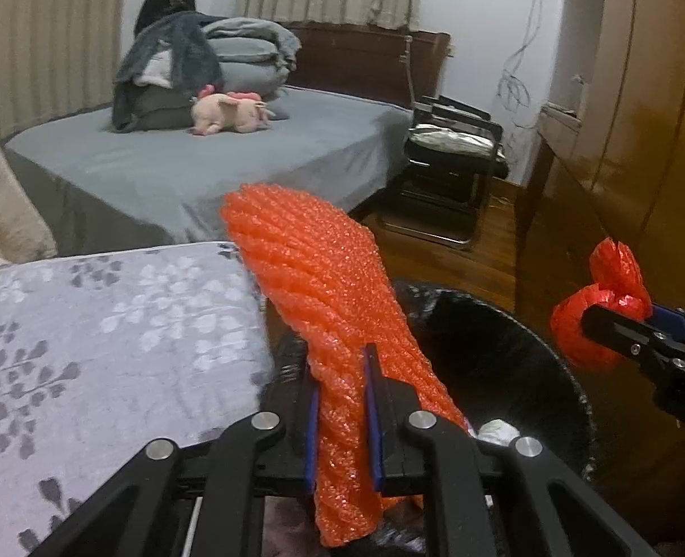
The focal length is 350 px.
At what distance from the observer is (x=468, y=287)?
4.430ft

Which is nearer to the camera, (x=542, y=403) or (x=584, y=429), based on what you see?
(x=584, y=429)

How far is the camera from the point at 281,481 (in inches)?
2.59

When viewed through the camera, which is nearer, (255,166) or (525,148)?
(255,166)

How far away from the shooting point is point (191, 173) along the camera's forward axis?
0.78 m

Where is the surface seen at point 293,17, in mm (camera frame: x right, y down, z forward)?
(-378, -1992, 2088)

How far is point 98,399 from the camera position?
254 mm

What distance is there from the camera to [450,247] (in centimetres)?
158.9

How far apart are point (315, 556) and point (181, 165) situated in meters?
0.90

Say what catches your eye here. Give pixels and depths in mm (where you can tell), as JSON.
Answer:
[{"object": "orange foam net sleeve", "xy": [318, 287]}, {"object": "floral-patterned cushion", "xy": [59, 348], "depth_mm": 283}, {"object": "tall wooden wardrobe", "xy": [681, 77]}, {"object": "black bag", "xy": [505, 348], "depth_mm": 402}]

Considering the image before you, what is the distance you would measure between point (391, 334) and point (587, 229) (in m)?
0.83

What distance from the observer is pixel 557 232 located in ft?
3.20

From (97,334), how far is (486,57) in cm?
246.1

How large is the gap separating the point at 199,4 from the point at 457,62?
2.26m

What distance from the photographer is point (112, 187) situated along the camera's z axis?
72.1cm

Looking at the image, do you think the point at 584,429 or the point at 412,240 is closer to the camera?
the point at 584,429

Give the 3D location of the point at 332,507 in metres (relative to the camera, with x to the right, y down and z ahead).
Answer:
(-0.003, 0.069, 0.087)

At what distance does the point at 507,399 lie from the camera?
0.39 meters
